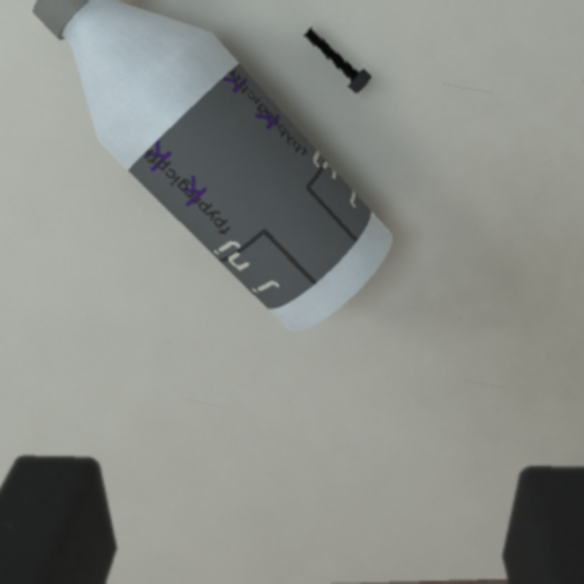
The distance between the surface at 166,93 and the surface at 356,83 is 88 millimetres.
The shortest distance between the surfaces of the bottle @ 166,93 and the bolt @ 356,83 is 29 millimetres.
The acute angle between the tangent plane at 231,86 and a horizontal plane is 65 degrees.
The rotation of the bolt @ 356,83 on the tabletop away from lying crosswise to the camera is 40 degrees.
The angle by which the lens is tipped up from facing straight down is 29 degrees.
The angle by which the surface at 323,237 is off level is 35 degrees.
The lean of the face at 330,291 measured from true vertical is 79 degrees.
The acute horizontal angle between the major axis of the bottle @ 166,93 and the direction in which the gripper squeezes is 47 degrees.
